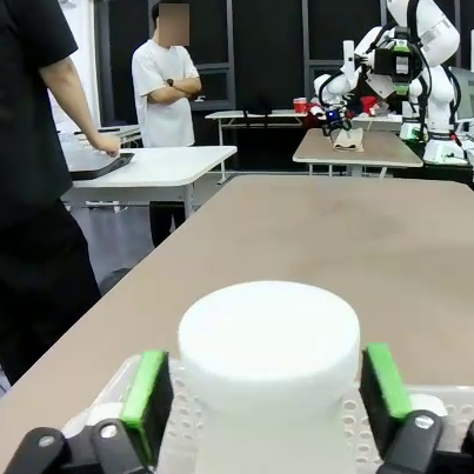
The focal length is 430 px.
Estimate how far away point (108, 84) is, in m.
4.656
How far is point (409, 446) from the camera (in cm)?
9.1
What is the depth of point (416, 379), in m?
0.340
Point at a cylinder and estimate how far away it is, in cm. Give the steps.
Pixel: (267, 347)
Edge pixels: (197, 396), (343, 394)
Size in the image = √((343 − 197)² + (396 − 394)²) = 146 px
Physical size ≈ 4.1 cm
Distance from the camera = focal length × physical size / size in the image = 430 × 4.1 / 146 = 12.1 cm
